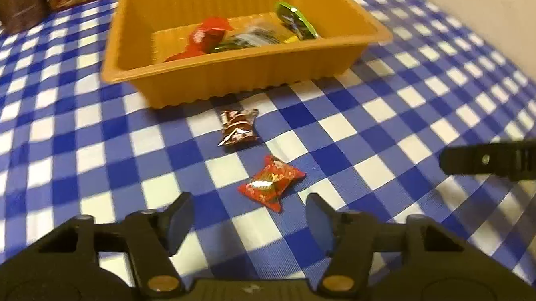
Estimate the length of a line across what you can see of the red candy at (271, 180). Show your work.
True span ≈ 3.6 cm
Edge pixels: (257, 201), (284, 163)
Span in pixels = √((284 − 257)² + (201 − 163)²) = 47 px
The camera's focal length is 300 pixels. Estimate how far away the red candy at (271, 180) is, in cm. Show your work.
Distance = focal length × true span / span in pixels = 300 × 3.6 / 47 = 23.0 cm
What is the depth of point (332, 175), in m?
0.233
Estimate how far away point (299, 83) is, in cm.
31.0
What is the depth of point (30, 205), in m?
0.197
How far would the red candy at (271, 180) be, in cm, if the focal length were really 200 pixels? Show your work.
Distance = focal length × true span / span in pixels = 200 × 3.6 / 47 = 15.3 cm
